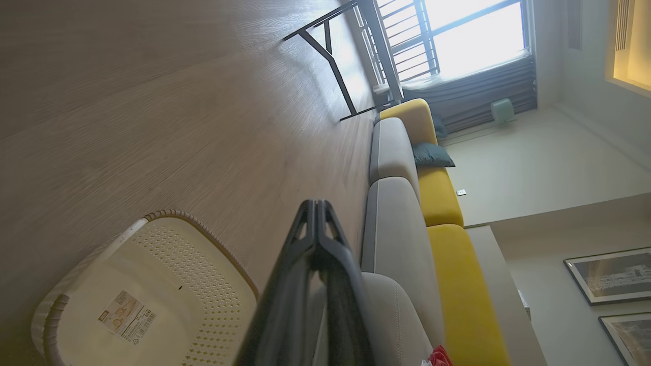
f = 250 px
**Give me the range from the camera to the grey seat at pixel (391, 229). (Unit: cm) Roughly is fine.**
144 cm, roughly.

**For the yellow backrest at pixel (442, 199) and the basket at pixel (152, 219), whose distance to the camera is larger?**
The farther one is the yellow backrest.

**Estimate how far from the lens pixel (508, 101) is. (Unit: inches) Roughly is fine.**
I'd say 117 in.

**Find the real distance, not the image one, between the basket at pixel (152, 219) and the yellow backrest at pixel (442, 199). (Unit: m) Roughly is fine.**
The distance is about 2.25 m.

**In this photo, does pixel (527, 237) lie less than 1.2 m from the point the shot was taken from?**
No

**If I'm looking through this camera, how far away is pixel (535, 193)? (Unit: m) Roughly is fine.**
About 2.18 m from the camera.

